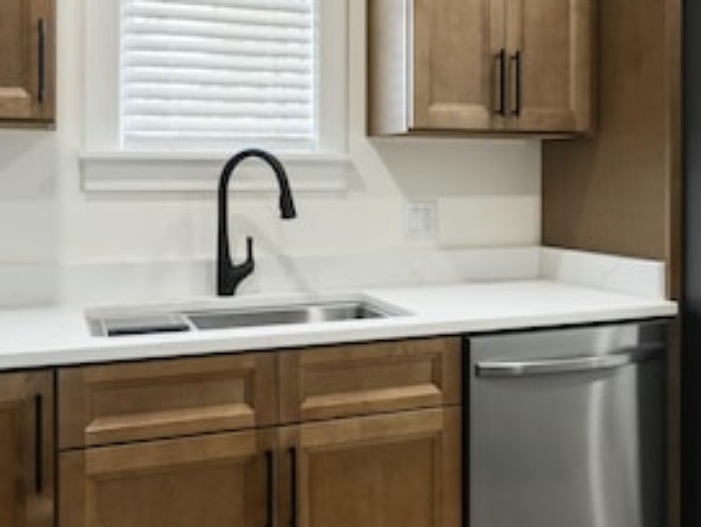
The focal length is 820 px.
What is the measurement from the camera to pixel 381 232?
2668 mm

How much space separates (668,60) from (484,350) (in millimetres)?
978

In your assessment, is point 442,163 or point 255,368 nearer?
point 255,368

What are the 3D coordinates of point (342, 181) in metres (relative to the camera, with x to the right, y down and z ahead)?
(-0.03, -0.27, 2.59)

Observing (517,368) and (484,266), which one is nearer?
(517,368)

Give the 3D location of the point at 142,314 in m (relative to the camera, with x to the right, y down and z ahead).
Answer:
(-0.57, 0.14, 2.25)

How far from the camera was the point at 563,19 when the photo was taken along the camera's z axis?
8.11ft

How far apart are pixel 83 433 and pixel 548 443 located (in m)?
1.15

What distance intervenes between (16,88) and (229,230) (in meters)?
0.78

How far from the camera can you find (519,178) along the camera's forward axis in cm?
285

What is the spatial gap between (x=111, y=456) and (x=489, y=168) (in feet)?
5.30

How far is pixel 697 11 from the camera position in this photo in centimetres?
223

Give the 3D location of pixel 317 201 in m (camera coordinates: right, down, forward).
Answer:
(-0.11, -0.20, 2.56)

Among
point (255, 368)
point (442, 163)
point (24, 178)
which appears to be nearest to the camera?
point (255, 368)

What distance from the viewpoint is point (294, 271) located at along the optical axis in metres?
2.53

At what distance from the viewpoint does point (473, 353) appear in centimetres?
206

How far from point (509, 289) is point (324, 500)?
970 millimetres

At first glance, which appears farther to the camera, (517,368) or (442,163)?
(442,163)

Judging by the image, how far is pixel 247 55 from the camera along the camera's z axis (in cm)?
247

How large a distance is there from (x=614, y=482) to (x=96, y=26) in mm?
1901

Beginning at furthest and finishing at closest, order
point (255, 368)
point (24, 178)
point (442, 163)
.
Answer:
1. point (442, 163)
2. point (24, 178)
3. point (255, 368)

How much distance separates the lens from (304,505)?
6.32 ft

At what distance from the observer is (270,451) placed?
188 cm
